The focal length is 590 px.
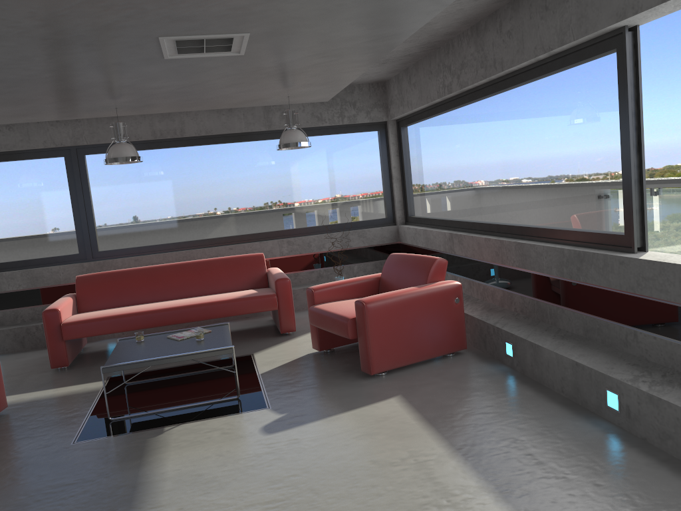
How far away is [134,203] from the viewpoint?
25.7 feet

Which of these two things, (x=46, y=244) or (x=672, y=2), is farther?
(x=46, y=244)

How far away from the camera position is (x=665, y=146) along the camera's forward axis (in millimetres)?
17507

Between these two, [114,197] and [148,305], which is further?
[114,197]

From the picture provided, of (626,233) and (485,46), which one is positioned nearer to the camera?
(626,233)

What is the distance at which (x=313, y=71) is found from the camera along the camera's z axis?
521cm

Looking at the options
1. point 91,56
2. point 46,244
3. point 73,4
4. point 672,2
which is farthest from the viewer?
point 46,244

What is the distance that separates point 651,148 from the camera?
17.7m

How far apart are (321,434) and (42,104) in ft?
13.2

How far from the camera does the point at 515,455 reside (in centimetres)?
337

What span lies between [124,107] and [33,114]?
2.89 feet

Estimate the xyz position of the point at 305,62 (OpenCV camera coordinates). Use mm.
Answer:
(-284, -1571, 4796)

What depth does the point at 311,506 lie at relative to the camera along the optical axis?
3.05 metres

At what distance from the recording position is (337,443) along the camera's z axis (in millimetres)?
3759

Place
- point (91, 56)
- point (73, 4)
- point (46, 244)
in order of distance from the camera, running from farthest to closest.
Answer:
1. point (46, 244)
2. point (91, 56)
3. point (73, 4)

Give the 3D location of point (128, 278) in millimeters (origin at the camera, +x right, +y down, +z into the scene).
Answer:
(-2510, 272, 6988)

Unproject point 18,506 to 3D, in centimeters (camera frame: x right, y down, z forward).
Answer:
(-183, 143, 336)

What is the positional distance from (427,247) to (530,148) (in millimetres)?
2482

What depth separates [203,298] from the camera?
664 centimetres

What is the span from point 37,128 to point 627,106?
667 cm

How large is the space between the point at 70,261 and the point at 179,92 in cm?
332

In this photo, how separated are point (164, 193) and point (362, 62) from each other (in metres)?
3.91
